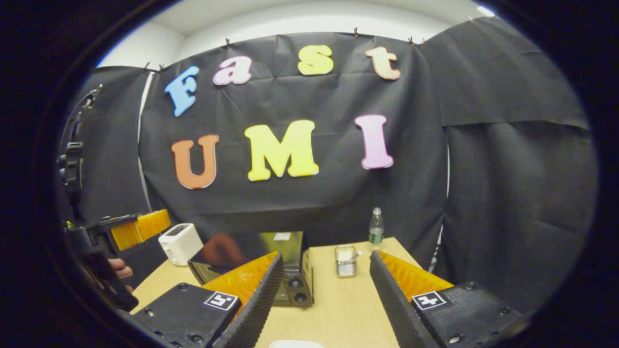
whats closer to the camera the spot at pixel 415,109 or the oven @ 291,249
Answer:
the oven @ 291,249
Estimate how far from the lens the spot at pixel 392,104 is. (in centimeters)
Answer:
88.9 centimeters
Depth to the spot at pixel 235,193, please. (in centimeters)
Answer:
90.6 centimeters
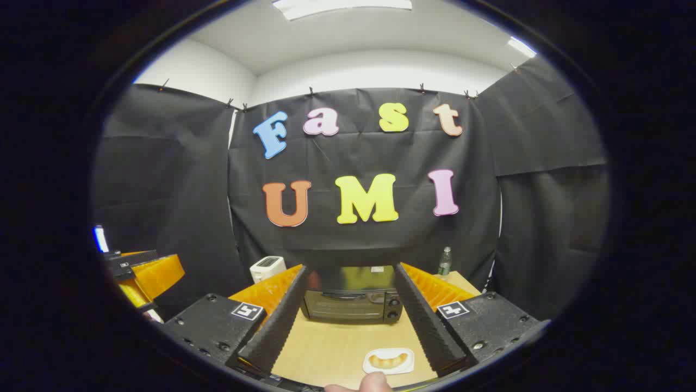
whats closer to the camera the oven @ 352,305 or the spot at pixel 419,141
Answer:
the oven @ 352,305
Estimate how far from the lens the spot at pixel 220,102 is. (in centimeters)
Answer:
78.5 centimeters
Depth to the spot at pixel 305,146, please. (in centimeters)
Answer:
106.2 centimeters
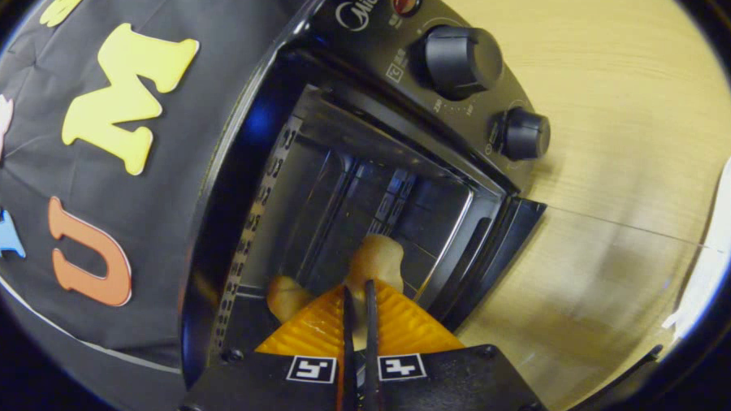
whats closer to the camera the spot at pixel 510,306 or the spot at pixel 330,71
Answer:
the spot at pixel 330,71
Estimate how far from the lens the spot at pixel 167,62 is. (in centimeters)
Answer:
38.1 centimeters
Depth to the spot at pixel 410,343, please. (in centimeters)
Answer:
8.1 centimeters
